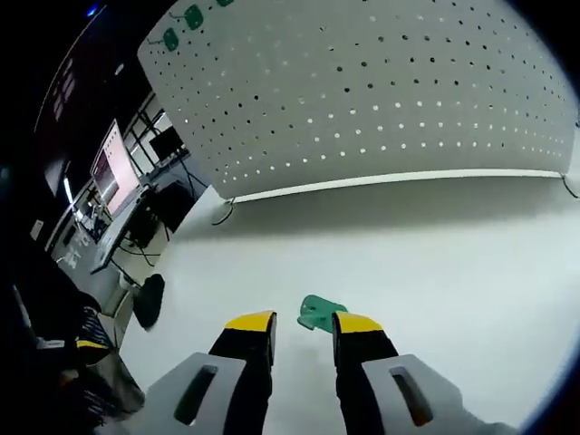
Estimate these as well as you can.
front-most of the spot at pixel column 199, row 294, the spot at pixel column 409, row 106 ... the spot at pixel column 409, row 106
camera range to the spot at pixel column 348, row 214 ... 8.7 in
viewer distance to the spot at pixel column 372, row 300 ... 5.6 in
viewer distance to the spot at pixel column 264, row 309 ... 6.8 in
the spot at pixel column 395, row 183 or the spot at pixel column 425, row 333 in front ... the spot at pixel column 425, row 333
Distance (the spot at pixel column 395, row 183, the spot at pixel column 348, row 214) ... 3.1 in
